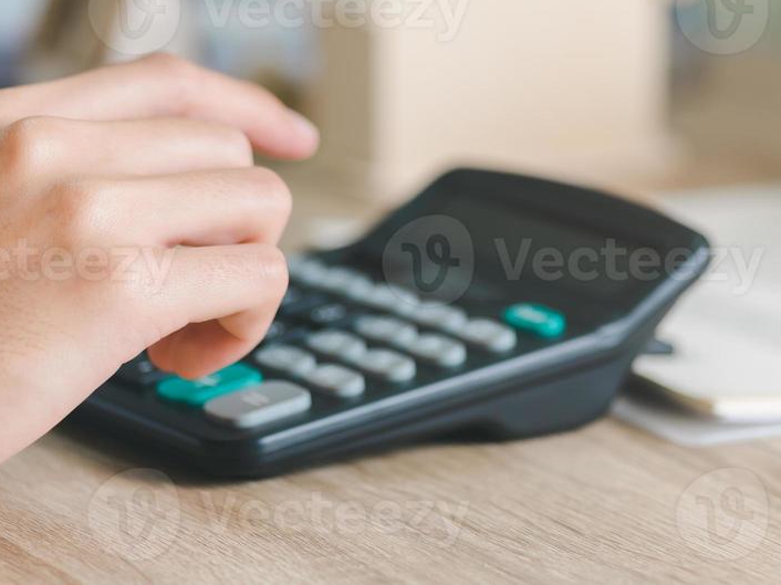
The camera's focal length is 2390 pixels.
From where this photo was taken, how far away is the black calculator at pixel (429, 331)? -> Maybe 56.1 centimeters.
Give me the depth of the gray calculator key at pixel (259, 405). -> 52.7 centimeters or so.
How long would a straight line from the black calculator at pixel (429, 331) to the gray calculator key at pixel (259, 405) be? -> Looks like 5.1 centimeters.
